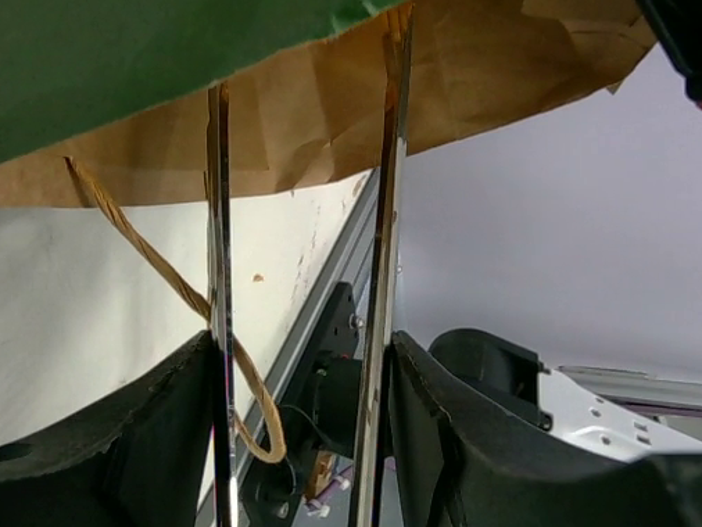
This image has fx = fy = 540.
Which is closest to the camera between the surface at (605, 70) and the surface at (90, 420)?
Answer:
The surface at (90, 420).
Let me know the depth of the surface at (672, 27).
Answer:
16.3 cm.
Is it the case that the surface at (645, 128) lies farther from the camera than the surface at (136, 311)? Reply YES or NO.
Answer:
YES.
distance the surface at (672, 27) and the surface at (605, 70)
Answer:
3.2 cm.
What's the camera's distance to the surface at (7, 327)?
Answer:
15.8 cm.
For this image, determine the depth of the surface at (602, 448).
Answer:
32.1 cm.
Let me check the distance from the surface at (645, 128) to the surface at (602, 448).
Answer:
33.5 cm.
